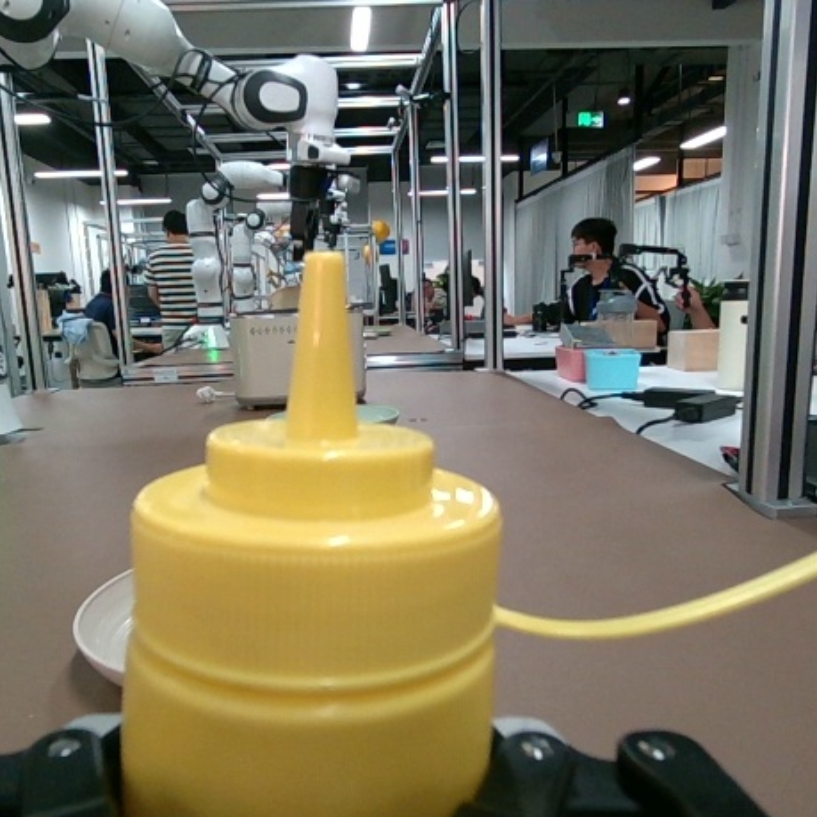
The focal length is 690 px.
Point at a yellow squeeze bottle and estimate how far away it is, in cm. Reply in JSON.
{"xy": [310, 659], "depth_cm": 8.7}
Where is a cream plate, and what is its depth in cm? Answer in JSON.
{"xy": [102, 627], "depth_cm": 39.6}
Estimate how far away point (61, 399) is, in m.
1.52
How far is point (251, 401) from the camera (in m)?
1.29
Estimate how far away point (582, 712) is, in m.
0.32
